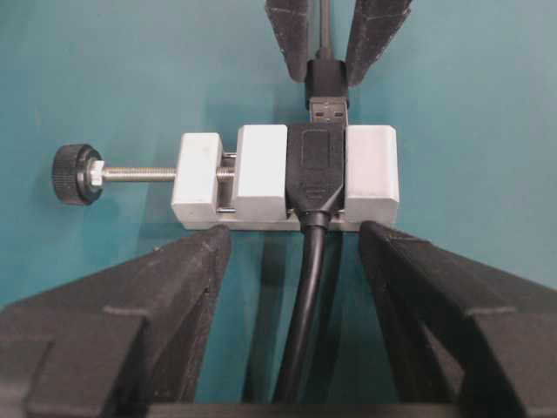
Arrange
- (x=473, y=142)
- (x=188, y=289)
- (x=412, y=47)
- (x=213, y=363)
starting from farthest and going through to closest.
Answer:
(x=412, y=47) > (x=473, y=142) > (x=213, y=363) > (x=188, y=289)

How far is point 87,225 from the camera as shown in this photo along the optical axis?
0.182 metres

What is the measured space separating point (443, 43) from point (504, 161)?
5.4 cm

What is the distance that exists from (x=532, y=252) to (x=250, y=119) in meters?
0.102

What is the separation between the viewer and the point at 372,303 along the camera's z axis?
0.163 meters

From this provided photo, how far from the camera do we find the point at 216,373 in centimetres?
15.7

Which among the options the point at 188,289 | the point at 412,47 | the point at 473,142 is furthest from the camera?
the point at 412,47

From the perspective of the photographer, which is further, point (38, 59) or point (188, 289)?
point (38, 59)

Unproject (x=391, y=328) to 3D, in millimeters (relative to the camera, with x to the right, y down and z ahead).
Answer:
(31, 31, 138)

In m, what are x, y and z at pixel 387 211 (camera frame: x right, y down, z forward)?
(0.034, 0.002, 0.159)

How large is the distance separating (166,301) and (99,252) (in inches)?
3.33

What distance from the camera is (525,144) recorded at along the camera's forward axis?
18.4cm

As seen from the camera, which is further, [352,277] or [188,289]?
[352,277]

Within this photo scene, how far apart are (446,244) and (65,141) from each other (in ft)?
0.445

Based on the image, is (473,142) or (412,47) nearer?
(473,142)

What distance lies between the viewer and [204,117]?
0.199 meters

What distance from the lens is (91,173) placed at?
0.169m

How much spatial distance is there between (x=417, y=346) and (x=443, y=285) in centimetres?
3.1

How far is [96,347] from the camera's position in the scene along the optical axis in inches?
3.48

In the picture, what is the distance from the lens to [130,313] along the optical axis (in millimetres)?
93

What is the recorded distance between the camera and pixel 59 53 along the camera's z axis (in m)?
0.220

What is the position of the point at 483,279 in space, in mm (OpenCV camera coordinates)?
(43, 15, 110)
